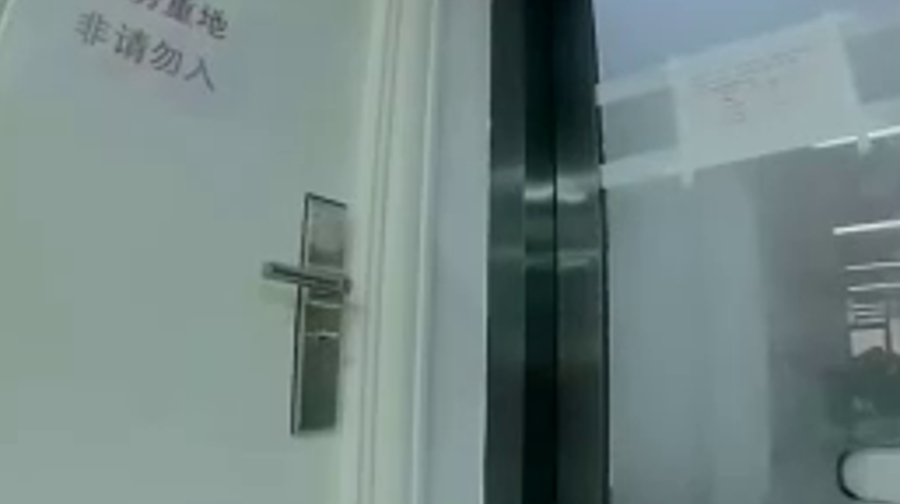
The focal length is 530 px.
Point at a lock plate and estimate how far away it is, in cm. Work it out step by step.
Position in the image: (316, 358)
Edges: (314, 433), (324, 198)
Size in pixels = √((324 − 314)² + (433 − 198)²) = 235 px
Physical size ≈ 33.7 cm
Distance = focal length × physical size / size in pixels = 530 × 33.7 / 235 = 76.0 cm
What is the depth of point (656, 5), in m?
1.025
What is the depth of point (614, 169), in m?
1.025
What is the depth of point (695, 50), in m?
0.958
